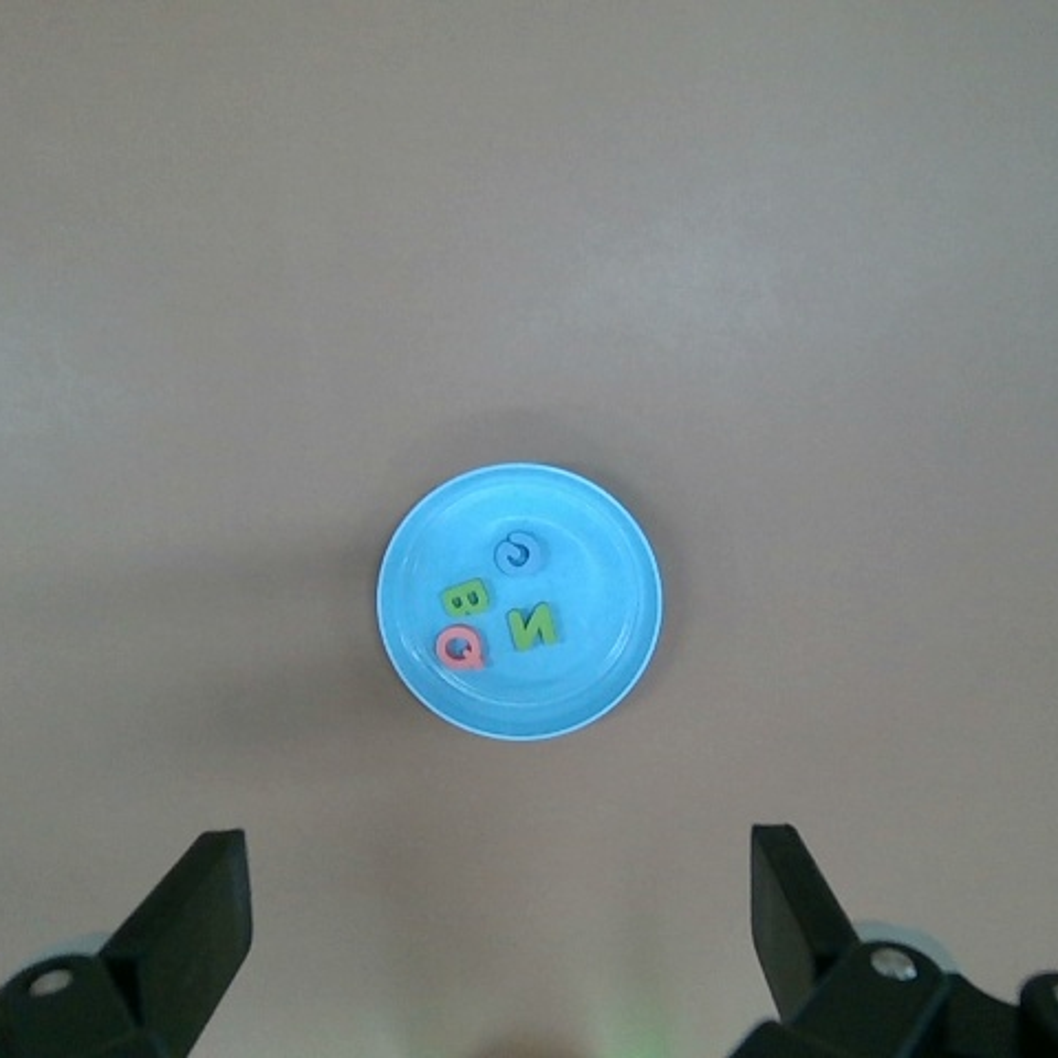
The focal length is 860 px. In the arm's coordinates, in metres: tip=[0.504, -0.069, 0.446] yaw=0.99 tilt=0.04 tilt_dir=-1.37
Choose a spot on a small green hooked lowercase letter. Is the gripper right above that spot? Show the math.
Small green hooked lowercase letter: at (538, 627)
Going straight down, the gripper lands at: (552, 525)
Gap right in the picture: about -0.011 m
Gap up in the picture: about -0.072 m
Picture right, in the arm's axes = (cos(yaw), sin(yaw)) = (cos(0.99), sin(0.99)) = (0.549, 0.836)
Picture up, in the arm's axes = (-sin(yaw), cos(yaw)) = (-0.836, 0.549)
Move = gap right * picture right + gap up * picture up = -0.011 * (0.549, 0.836) + (-0.072) * (-0.836, 0.549) = (0.054, -0.049) m
Goal = tip + move = (0.504, -0.069) + (0.054, -0.049) = (0.558, -0.118) m
Distance to move = sqrt(0.054^2 + (-0.049)^2) = 0.073 m
Lined up (within 0.02 m)? 0.073 >= 0.02, so no
